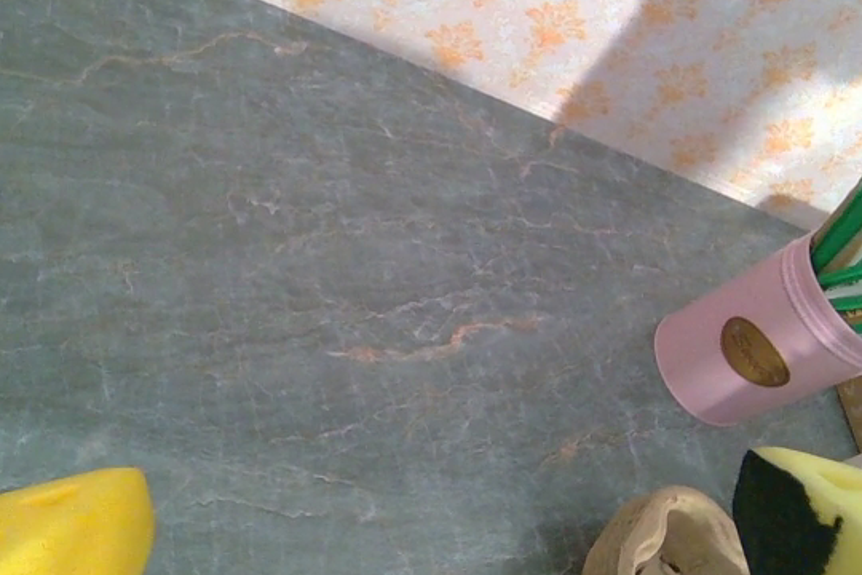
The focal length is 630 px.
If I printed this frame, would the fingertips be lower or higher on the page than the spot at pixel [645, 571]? Higher
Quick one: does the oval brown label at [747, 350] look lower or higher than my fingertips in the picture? Higher
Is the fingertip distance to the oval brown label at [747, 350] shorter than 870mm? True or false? True
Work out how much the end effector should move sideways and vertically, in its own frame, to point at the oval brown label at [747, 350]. Right by 227mm; down by 196mm
